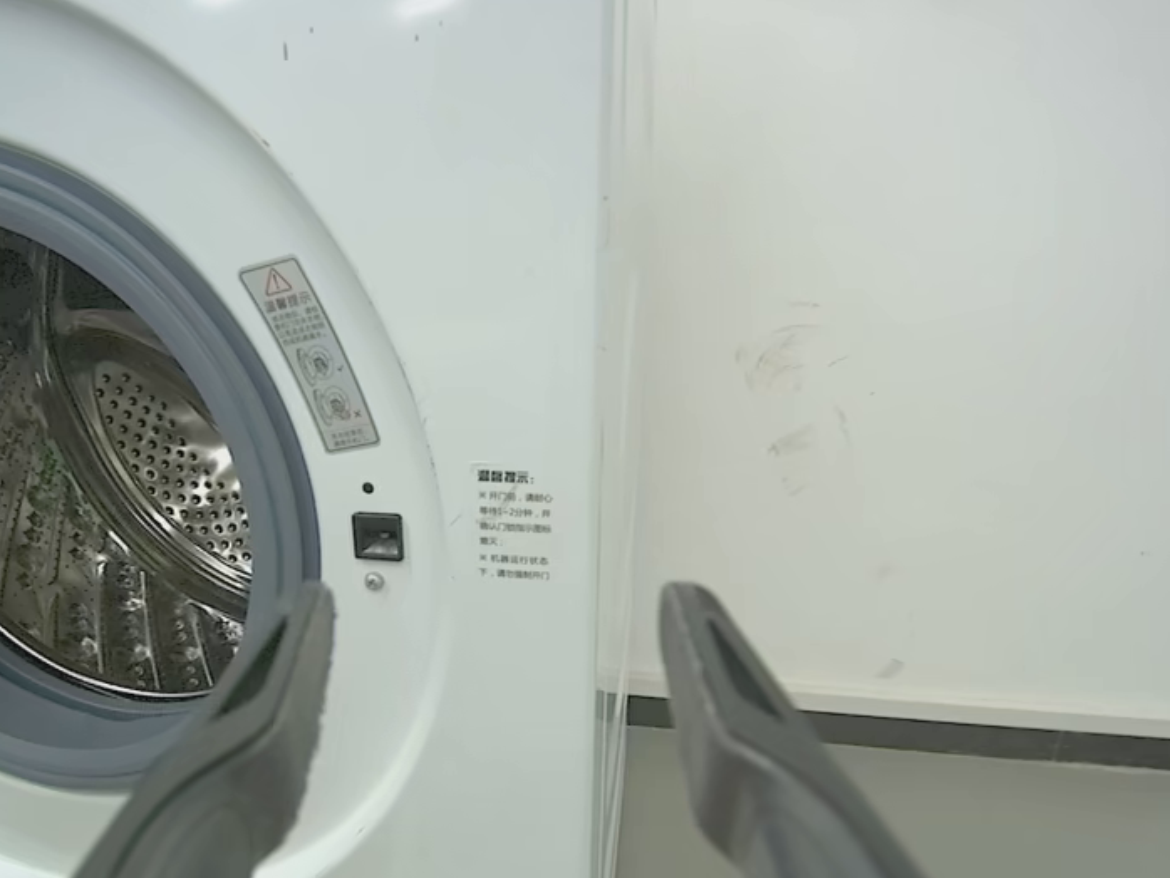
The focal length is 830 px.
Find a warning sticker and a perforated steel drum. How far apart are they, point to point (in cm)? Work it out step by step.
Warning sticker: pixel (275, 282), depth: about 33.5 cm
Perforated steel drum: pixel (59, 466), depth: about 81.1 cm
Difference in the image plane: about 33.3 cm
Depth difference = 81.1 - 33.5 = 47.6 cm
Distance = sqrt(difference in the image plane^2 + depth difference^2) = sqrt(33.3^2 + 47.6^2) = 58.1 cm
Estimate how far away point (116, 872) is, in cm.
6.9
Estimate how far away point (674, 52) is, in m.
0.755
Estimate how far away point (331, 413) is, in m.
0.352
